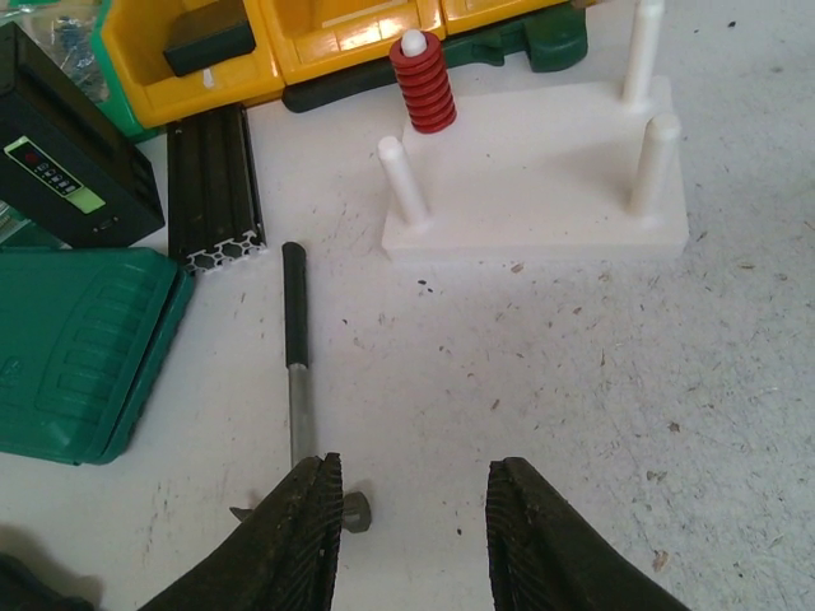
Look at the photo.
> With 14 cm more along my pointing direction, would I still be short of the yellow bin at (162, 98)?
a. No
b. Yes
b
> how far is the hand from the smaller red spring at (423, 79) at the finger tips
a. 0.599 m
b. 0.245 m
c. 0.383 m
b
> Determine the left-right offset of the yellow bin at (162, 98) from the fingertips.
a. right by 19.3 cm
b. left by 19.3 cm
b
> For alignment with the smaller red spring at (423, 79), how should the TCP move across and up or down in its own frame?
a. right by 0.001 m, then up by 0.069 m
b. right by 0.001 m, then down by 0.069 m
a
